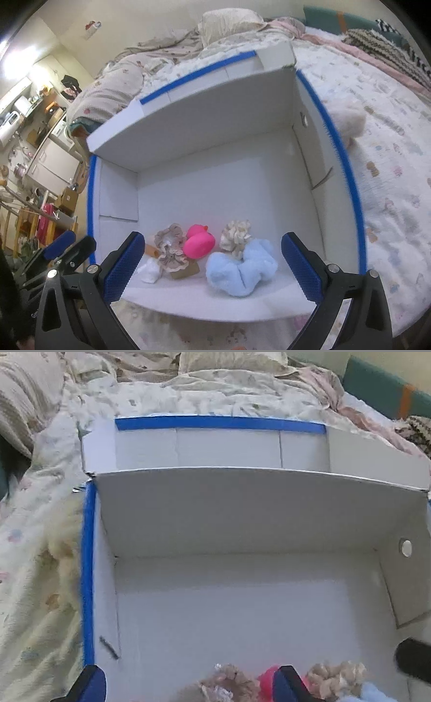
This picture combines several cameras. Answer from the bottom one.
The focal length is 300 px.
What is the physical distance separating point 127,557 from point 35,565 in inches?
4.96

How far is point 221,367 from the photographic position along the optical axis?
1006 mm

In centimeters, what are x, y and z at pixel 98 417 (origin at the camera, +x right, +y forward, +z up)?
(-28.7, 70.1, 29.3)

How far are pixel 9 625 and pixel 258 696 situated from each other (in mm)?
265

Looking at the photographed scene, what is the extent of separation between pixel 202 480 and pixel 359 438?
30.0 cm

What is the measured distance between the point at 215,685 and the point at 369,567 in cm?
24.6

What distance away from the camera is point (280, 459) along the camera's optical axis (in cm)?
46.6

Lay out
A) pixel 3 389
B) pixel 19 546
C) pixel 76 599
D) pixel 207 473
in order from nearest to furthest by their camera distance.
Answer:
1. pixel 207 473
2. pixel 76 599
3. pixel 19 546
4. pixel 3 389

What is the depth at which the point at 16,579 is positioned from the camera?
296mm

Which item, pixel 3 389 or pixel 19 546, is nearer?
pixel 19 546

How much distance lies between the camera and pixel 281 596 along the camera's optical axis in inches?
12.04

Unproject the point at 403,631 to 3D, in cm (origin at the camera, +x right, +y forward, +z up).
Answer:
(23.0, 29.6, -11.2)

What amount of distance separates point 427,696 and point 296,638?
0.180 metres

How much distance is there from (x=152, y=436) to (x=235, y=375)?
0.667m

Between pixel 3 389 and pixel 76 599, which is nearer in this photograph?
pixel 76 599

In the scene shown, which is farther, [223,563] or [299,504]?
[223,563]

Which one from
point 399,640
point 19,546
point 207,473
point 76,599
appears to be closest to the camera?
point 207,473

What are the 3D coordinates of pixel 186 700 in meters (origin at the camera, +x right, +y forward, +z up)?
(-0.024, 0.232, -0.151)

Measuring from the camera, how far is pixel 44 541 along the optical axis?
0.342 meters

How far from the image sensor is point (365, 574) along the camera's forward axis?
13.34 inches

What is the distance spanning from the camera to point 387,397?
1.161 meters

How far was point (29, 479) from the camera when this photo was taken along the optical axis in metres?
0.427

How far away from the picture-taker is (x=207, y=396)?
807mm
